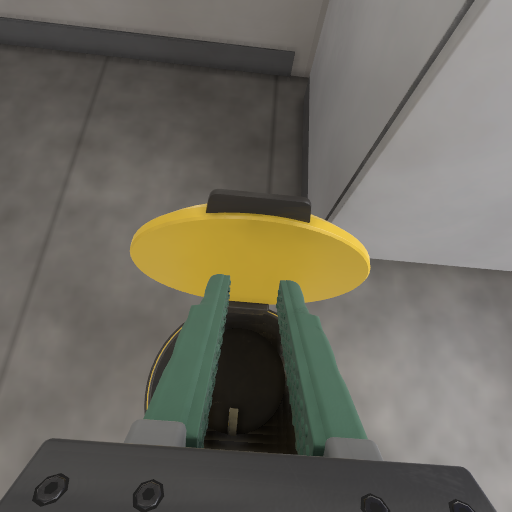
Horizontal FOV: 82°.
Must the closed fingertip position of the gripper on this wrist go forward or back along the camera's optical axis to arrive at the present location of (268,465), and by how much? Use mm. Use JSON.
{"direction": "back", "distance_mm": 113}

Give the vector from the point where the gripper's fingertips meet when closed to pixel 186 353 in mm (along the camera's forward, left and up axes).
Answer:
(-71, 21, -12)

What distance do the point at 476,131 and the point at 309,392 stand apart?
387 mm

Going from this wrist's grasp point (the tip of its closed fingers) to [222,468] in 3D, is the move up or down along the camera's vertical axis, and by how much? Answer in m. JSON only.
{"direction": "down", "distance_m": 0.018}

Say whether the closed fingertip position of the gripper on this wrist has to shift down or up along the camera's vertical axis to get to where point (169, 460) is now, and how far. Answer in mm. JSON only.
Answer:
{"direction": "down", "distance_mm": 17}

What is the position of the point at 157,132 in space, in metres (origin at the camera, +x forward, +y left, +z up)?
(0.952, 0.317, 0.398)

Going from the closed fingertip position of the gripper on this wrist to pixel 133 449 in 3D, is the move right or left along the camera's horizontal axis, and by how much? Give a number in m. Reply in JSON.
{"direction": "left", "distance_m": 0.021}

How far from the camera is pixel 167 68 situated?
1043 mm

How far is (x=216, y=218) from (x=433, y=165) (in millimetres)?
334

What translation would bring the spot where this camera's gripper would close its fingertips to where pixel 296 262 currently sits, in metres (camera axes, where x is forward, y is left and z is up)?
(0.114, -0.040, 0.014)

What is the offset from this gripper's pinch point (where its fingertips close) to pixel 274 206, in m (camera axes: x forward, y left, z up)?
(0.035, -0.014, 0.054)

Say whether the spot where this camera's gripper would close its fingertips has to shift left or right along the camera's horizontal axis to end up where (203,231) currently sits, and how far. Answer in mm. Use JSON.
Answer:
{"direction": "left", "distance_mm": 41}

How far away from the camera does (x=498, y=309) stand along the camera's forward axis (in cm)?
83.3

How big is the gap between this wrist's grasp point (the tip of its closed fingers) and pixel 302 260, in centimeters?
11.8

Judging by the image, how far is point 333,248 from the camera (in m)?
0.25

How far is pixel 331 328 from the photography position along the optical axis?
784mm

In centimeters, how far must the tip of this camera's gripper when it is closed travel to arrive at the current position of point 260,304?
26.9

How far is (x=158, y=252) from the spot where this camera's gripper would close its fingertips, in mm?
148

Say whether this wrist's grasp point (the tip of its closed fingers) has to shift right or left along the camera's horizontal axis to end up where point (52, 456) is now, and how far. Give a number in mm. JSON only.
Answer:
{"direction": "left", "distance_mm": 34}

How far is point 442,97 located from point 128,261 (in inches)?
29.92
